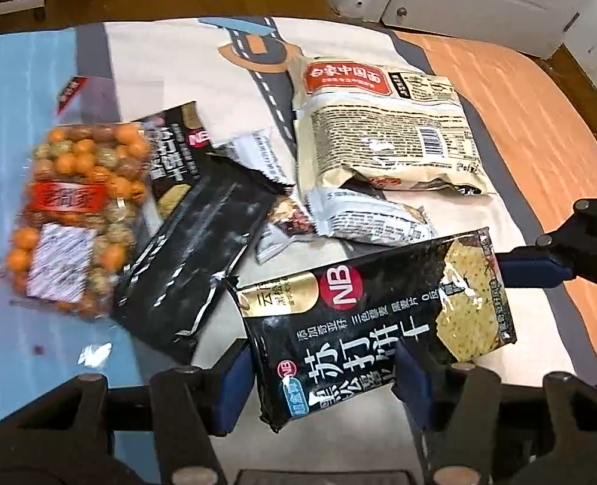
what is distance of the patterned bedspread at (526, 91) to the camera
In centimeters, please.
approximately 50 centimetres
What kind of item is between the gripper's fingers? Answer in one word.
Packet
How far from the camera would you say the surface at (499, 308) is in centimeters?
approximately 18 centimetres
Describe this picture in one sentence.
A robot gripper holds a black snack packet above a colourful cloth where several other packaged foods are lying.
How much distance separates the camera from the surface at (76, 307) in centimeters?
approximately 25 centimetres
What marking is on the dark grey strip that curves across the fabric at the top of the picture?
It has a dashed white line along it, like a road.
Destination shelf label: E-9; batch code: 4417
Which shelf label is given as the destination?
The destination shelf label is E-9.
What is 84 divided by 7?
84 divided by 7 is 12.
Depth estimate for the surface at (454, 344), please. In centimeters, please.
approximately 17 centimetres
